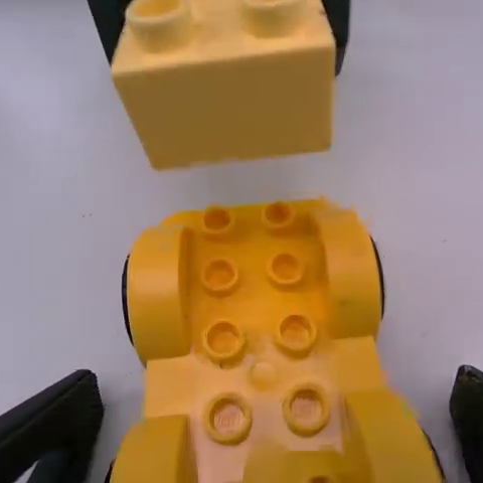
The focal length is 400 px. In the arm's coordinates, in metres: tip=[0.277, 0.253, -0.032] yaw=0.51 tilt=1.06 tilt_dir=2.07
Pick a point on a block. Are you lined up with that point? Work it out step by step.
Block: at (222, 79)
Going straight down, the gripper lands at: (274, 390)
Gap right in the picture ≈ -0.007 m
Gap up in the picture ≈ 0.028 m
Picture right, in the arm's axes = (cos(yaw), sin(yaw)) = (cos(0.51), sin(0.51)) = (0.873, 0.488)
Picture up, in the arm's axes = (-sin(yaw), cos(yaw)) = (-0.488, 0.873)
Move = gap right × picture right + gap up × picture up = -0.007 × (0.873, 0.488) + 0.028 × (-0.488, 0.873) = (-0.020, 0.021) m
Target = tip + move = (0.277, 0.253) + (-0.020, 0.021) = (0.257, 0.274) m
Distance to move = √((-0.020)² + 0.021²) = 0.029 m
Lined up (within 0.02 m)? 0.029 ≥ 0.02, so no
